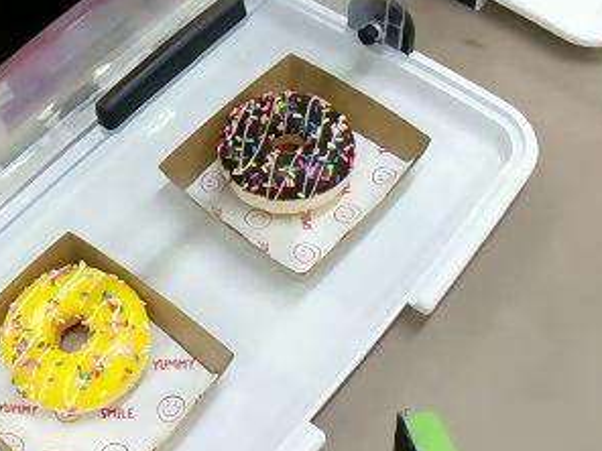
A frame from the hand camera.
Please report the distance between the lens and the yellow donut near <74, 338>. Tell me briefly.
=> Somewhere near 43cm.
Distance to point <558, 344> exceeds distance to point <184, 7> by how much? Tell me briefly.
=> Roughly 12cm.
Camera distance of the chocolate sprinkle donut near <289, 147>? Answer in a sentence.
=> The chocolate sprinkle donut near <289, 147> sits about 49cm away.
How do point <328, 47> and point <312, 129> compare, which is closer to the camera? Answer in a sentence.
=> Point <312, 129> is closer to the camera.
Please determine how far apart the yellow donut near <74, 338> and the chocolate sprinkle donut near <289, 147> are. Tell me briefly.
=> Looks like 19cm.
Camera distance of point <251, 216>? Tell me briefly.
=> 50cm or so.
